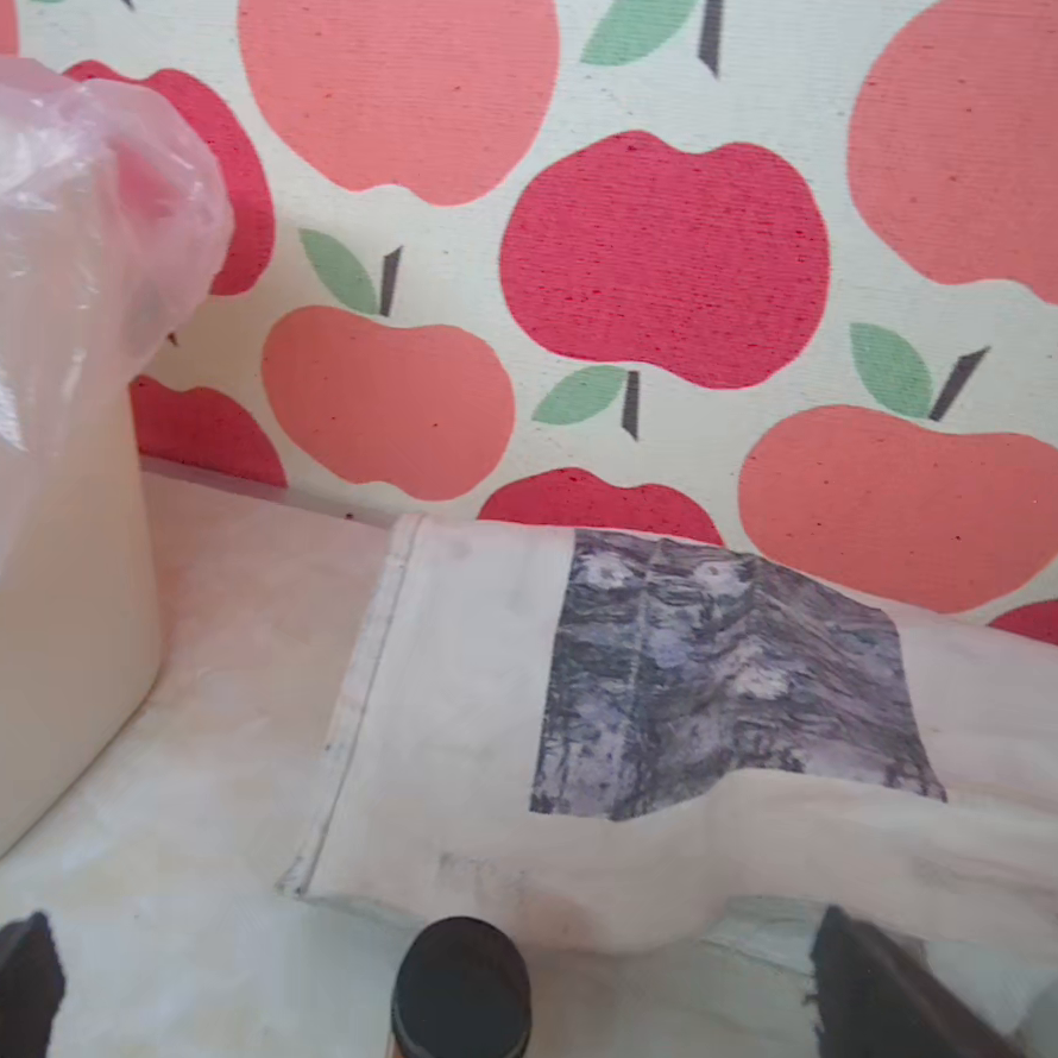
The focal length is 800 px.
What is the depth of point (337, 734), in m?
0.365
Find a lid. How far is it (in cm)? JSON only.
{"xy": [460, 990], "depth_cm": 24.3}
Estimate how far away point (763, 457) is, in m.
0.519
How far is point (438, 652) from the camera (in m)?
0.392
